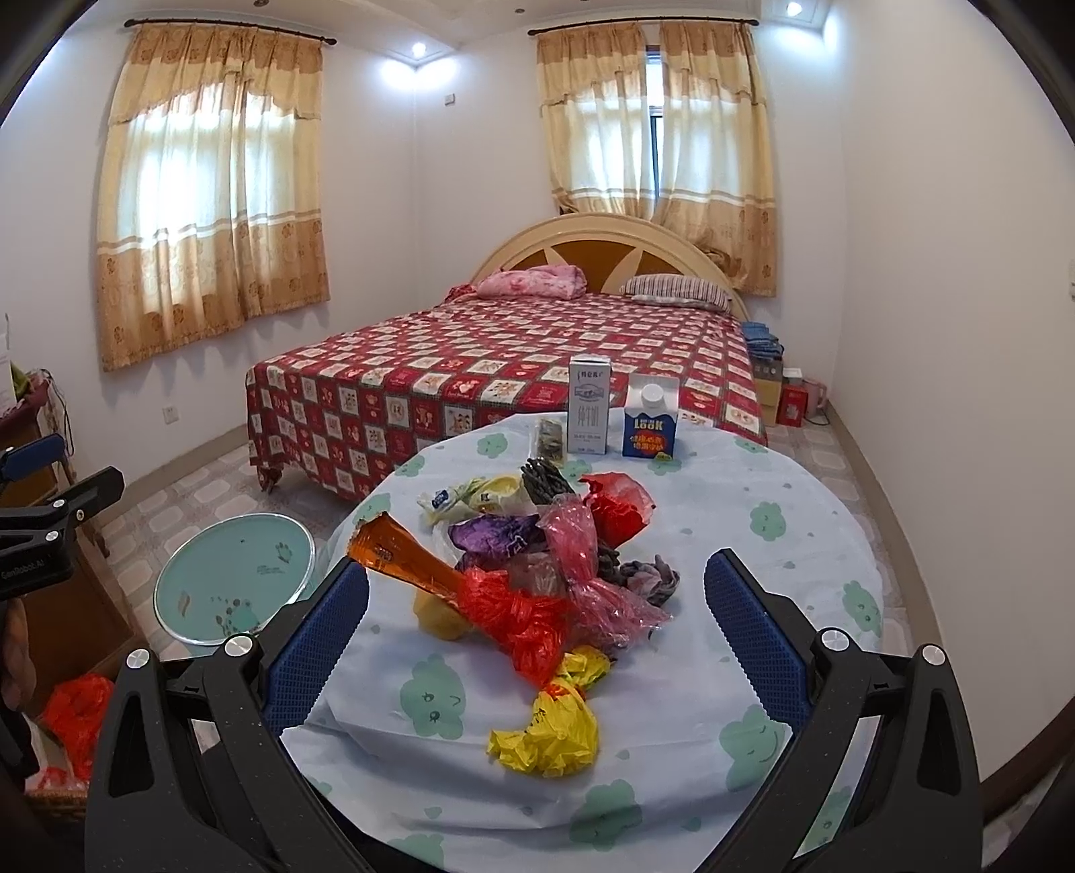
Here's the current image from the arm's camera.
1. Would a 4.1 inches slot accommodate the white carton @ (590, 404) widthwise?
yes
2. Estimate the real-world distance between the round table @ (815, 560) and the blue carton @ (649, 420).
roughly 11.1 inches
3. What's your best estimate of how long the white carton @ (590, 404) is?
roughly 5.4 inches
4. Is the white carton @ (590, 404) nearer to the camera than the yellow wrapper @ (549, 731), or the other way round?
the yellow wrapper
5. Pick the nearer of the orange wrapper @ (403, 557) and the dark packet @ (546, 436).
the orange wrapper
